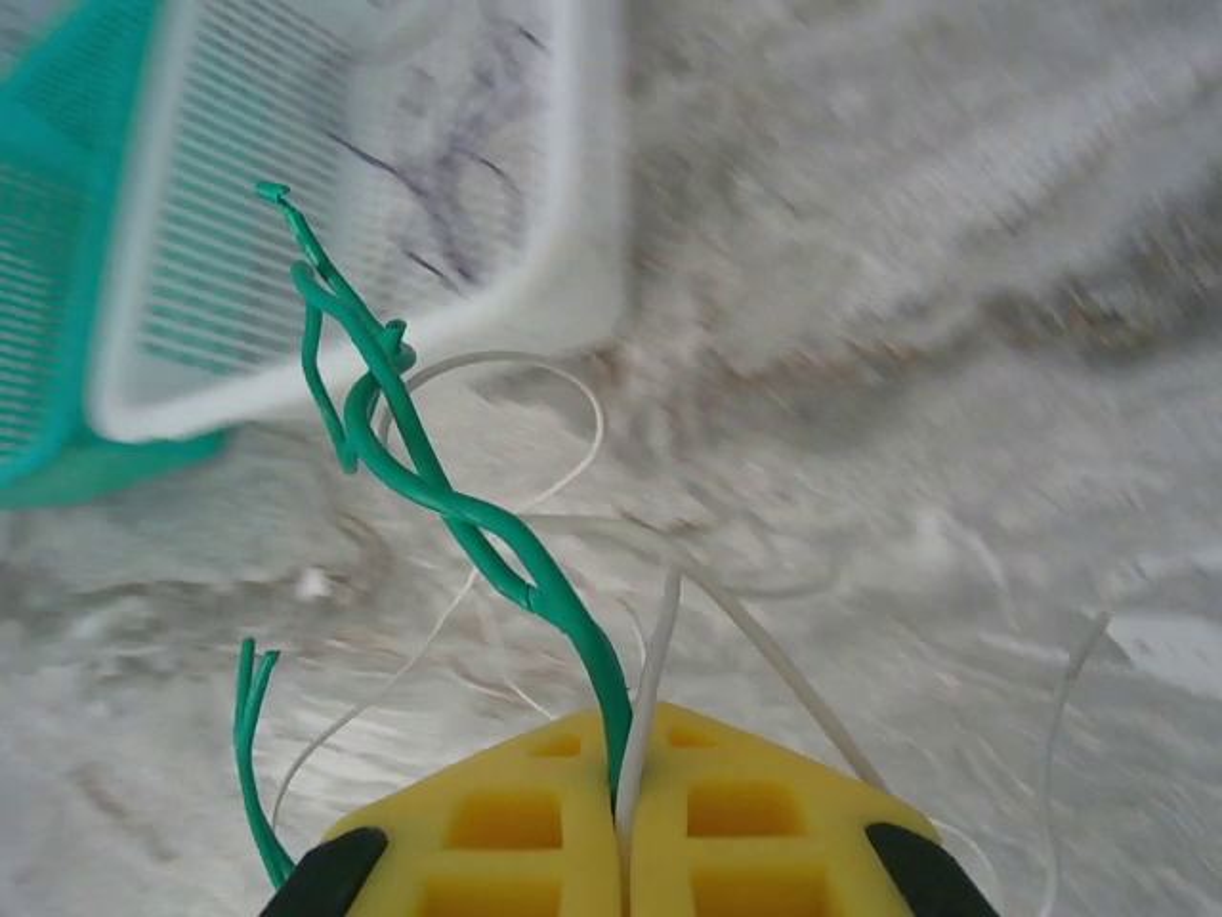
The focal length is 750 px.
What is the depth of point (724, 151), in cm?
32.1
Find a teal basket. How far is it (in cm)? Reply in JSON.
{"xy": [69, 96], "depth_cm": 55.9}
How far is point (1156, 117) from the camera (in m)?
0.237
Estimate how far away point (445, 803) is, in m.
0.068
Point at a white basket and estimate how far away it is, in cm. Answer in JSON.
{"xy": [264, 86], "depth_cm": 42.9}
